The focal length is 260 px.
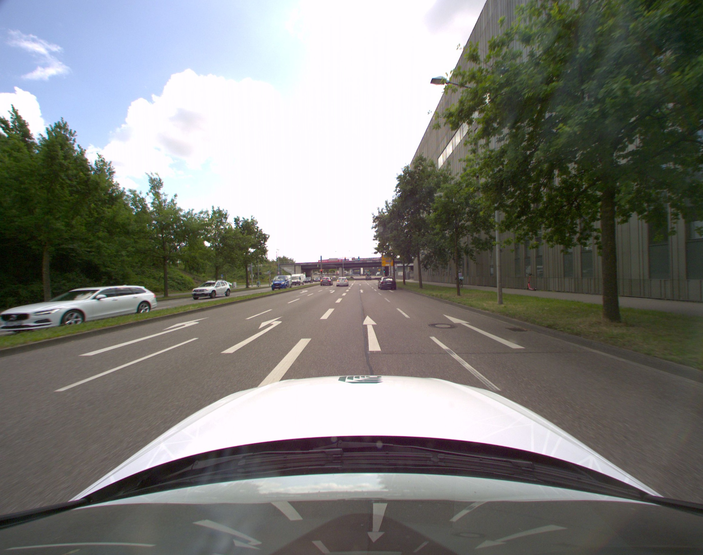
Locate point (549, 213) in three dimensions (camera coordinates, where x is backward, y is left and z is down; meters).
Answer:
(-9.43, -6.93, -2.21)

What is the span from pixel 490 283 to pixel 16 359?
94.6ft

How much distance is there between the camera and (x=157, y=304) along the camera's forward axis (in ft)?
42.4

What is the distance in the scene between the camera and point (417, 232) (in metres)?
29.3

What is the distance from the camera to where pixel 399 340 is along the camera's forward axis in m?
6.18

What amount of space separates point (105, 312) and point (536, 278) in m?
24.7

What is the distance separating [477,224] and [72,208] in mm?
24624

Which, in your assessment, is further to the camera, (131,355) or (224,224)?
(224,224)

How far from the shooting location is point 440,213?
15402 mm

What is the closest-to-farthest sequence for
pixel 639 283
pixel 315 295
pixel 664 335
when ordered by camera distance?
pixel 664 335 < pixel 639 283 < pixel 315 295

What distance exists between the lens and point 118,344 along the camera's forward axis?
619 cm

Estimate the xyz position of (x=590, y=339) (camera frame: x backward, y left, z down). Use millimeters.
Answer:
(-5523, -4910, 1316)

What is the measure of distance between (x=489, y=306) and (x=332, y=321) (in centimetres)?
660

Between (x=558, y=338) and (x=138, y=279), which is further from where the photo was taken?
(x=138, y=279)

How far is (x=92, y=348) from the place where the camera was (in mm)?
5850

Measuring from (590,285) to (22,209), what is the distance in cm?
3447

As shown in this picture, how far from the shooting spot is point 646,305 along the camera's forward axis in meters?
9.80

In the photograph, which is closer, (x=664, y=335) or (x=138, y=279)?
(x=664, y=335)

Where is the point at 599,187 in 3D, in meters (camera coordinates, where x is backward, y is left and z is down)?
(-5.92, -5.48, -1.97)

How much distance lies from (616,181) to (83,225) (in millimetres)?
30170

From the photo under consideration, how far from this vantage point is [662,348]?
15.0 ft

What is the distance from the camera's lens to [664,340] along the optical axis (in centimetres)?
502

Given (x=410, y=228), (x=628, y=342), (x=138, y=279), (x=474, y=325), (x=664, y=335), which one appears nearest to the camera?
(x=628, y=342)
